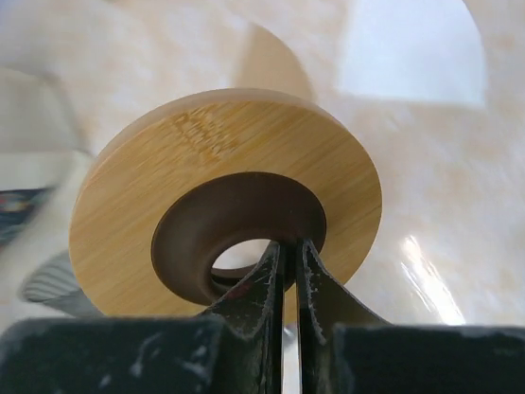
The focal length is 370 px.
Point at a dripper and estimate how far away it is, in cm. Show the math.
Pixel: (236, 206)
Endpoints: (70, 232), (373, 164)
Apparent size = sqrt((373 - 70)^2 + (232 - 164)^2) = 311 px
Physical size ≈ 10.6 cm
Distance = focal length * physical size / apparent size = 370 * 10.6 / 311 = 12.6 cm
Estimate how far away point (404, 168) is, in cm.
29.7
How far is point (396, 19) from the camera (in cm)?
29.6
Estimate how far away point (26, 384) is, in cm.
3.0
